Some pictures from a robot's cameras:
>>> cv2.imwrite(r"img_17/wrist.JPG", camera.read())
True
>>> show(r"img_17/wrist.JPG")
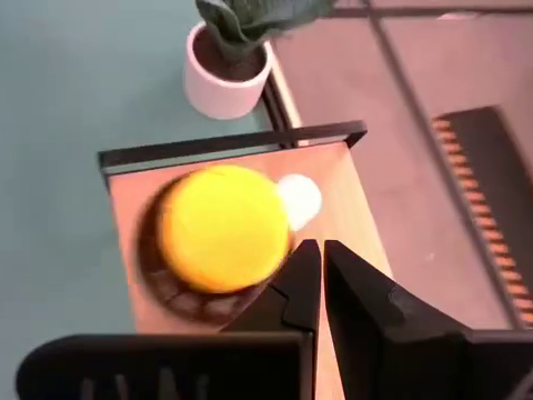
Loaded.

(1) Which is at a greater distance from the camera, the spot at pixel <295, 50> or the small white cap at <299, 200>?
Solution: the spot at pixel <295, 50>
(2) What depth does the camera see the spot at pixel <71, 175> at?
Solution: 1.3 ft
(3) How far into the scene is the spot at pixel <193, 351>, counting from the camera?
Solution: 0.1 ft
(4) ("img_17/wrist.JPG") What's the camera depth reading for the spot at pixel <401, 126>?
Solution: 5.7 ft
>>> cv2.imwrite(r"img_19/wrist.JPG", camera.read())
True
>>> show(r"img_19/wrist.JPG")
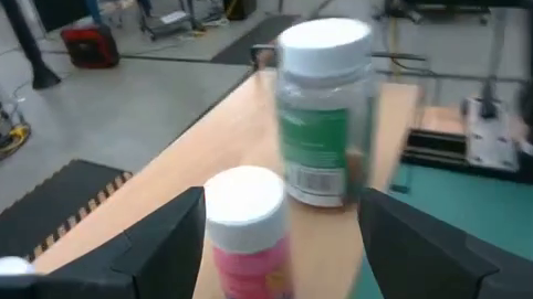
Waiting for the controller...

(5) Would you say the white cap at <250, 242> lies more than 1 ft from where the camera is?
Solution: nope
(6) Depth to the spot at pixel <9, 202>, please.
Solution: 6.1 ft
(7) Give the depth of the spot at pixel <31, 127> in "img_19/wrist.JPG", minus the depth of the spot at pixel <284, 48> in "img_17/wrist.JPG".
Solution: 2.7 ft
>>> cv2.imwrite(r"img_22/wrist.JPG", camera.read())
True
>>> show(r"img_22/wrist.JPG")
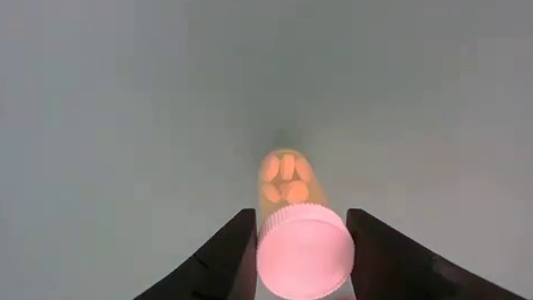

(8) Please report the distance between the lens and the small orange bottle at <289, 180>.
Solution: 0.4 ft
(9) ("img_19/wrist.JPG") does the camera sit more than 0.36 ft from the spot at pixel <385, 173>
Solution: yep
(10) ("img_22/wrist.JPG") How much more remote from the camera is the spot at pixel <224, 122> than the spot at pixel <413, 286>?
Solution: 0.3 ft
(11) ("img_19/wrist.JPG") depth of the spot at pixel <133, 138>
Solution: 7.5 ft
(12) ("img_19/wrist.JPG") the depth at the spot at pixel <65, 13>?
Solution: 13.7 ft
